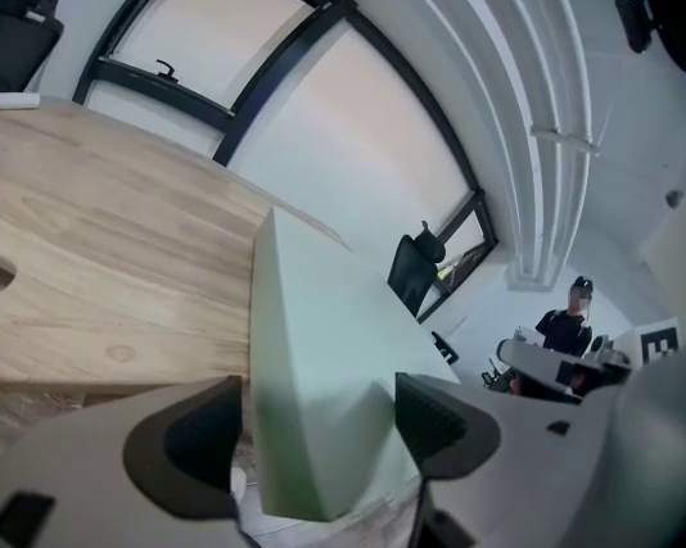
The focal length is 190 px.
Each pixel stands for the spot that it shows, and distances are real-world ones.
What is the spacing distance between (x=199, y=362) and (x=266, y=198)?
538 millimetres

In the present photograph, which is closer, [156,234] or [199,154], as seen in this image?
[156,234]

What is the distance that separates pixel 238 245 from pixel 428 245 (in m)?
1.090

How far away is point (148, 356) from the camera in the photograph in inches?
2.62

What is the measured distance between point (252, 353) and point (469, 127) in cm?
150.2

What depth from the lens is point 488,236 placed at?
5.946 ft

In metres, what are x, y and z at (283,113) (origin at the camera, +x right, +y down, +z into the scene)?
(-0.259, -0.762, 0.743)

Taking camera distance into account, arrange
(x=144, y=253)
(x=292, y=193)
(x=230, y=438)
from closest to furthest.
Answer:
(x=230, y=438) < (x=144, y=253) < (x=292, y=193)

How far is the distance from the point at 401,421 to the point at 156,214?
0.889 ft

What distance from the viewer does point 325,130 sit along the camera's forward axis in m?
0.860

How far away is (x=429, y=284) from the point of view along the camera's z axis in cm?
124.2

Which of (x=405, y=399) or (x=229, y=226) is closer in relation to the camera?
(x=405, y=399)

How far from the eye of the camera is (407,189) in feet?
4.078

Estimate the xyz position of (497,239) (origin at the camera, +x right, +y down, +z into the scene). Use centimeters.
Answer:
(171.2, -39.3, 187.7)

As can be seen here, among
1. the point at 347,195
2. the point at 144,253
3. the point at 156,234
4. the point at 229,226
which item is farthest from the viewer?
the point at 347,195

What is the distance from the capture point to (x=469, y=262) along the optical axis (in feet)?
6.601

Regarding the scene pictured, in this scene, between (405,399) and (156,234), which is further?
(156,234)

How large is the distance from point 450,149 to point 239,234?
1536 millimetres

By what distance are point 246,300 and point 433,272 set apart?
1275 mm

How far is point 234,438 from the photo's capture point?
5.8cm

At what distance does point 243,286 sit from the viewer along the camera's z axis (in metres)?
0.165

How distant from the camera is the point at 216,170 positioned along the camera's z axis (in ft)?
1.433

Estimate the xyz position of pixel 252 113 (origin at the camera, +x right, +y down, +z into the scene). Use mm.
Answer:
(-360, -688, 637)
